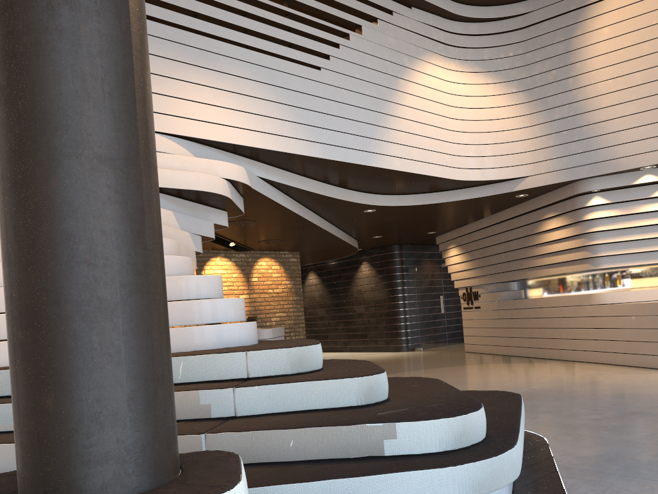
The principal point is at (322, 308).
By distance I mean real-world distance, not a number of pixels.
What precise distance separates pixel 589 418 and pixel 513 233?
5.81 meters

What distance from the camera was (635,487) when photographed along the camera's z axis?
3125mm

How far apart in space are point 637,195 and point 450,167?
2624 millimetres

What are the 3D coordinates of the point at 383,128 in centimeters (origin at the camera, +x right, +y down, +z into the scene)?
(79, -230, 725)

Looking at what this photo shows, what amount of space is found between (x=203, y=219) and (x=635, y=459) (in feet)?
14.5

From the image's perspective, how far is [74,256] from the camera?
125cm

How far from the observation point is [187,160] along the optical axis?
17.8 ft

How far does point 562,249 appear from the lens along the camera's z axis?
29.6ft

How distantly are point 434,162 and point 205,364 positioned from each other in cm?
559

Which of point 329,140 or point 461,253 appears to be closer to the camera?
point 329,140

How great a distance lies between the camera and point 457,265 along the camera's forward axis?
12597 mm

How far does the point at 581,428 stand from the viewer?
4.61 m

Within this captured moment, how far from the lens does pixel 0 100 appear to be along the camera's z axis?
1282 millimetres

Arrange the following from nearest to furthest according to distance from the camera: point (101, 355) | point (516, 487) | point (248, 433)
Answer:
1. point (101, 355)
2. point (248, 433)
3. point (516, 487)

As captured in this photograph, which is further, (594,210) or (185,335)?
(594,210)

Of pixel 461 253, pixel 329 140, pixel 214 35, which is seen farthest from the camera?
pixel 461 253

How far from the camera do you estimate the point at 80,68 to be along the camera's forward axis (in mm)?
1270

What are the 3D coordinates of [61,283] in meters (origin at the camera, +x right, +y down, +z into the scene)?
(-0.57, -0.05, 1.25)

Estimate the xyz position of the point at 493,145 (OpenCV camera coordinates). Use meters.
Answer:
(2.54, -2.43, 8.42)

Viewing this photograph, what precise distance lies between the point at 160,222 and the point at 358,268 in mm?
13735

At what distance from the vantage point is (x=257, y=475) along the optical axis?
8.55 feet

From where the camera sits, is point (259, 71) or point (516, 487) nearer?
point (516, 487)

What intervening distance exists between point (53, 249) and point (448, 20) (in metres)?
8.42
